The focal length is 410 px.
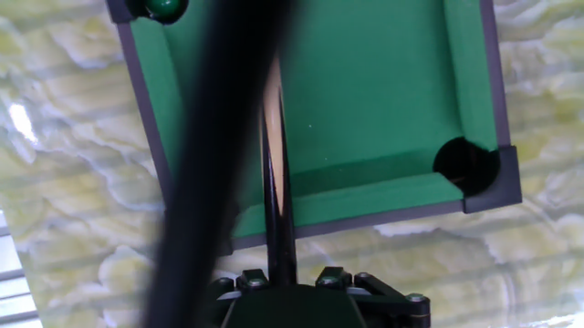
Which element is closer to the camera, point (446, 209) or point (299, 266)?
point (446, 209)

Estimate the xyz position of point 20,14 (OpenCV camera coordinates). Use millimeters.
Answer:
(-213, -121, 318)

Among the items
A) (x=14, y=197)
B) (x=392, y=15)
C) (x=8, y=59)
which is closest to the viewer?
(x=392, y=15)

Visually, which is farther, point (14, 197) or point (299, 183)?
point (14, 197)

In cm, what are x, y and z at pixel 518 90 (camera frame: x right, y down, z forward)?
(17.7, -6.3, 32.7)

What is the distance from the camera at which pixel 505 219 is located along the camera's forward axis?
347 mm

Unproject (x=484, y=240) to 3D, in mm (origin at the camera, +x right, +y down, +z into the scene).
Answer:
(160, 60, 350)

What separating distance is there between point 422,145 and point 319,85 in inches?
3.18

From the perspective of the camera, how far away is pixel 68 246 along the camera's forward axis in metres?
0.353

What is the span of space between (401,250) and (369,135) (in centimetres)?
12.3

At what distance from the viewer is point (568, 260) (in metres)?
0.353

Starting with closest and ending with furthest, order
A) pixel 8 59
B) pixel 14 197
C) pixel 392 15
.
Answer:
1. pixel 392 15
2. pixel 8 59
3. pixel 14 197

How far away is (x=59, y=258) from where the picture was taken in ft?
1.164

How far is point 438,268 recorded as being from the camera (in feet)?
1.165

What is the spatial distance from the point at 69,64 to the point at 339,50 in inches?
8.40

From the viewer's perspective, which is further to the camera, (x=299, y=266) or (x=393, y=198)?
(x=299, y=266)

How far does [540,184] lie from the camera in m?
0.341

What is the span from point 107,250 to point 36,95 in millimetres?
138

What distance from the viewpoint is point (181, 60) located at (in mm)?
268

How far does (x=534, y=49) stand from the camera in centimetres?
32.2

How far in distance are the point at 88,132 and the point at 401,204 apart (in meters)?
0.252

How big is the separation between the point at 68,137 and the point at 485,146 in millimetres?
314

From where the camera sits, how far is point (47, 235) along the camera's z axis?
35.1cm
